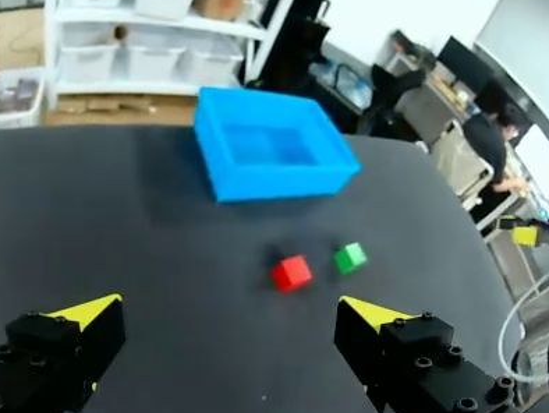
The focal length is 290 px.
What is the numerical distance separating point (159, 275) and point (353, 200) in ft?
1.175

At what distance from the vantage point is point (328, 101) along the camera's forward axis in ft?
4.149

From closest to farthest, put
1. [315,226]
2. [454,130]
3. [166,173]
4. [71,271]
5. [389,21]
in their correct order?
[71,271], [166,173], [315,226], [454,130], [389,21]

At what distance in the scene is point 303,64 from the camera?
5.688ft

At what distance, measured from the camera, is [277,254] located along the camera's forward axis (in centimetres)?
37.3

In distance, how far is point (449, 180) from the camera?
1.668 metres

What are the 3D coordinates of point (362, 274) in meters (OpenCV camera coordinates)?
(0.135, 0.101, 0.421)

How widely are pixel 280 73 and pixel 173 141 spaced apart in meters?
1.536

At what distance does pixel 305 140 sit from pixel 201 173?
231mm

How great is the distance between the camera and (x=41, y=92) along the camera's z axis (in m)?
0.966

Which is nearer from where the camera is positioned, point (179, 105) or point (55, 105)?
point (55, 105)

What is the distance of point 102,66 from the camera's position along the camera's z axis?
44.36 inches

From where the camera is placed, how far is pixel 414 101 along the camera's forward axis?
8.959 ft

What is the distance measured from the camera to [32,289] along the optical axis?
205 mm

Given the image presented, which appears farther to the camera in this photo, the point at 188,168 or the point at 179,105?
the point at 179,105

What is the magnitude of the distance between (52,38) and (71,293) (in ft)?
4.295

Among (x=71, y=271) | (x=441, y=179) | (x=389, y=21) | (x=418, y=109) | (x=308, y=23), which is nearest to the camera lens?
(x=71, y=271)

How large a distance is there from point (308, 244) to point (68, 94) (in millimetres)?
1512

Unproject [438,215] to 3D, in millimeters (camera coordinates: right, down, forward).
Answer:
(406, 26, 645)

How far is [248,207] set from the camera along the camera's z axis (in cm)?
39.7

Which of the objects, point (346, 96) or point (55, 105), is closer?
point (55, 105)

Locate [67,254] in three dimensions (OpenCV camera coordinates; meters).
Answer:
(-0.209, 0.053, 0.244)

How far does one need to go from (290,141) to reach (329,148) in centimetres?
7.8
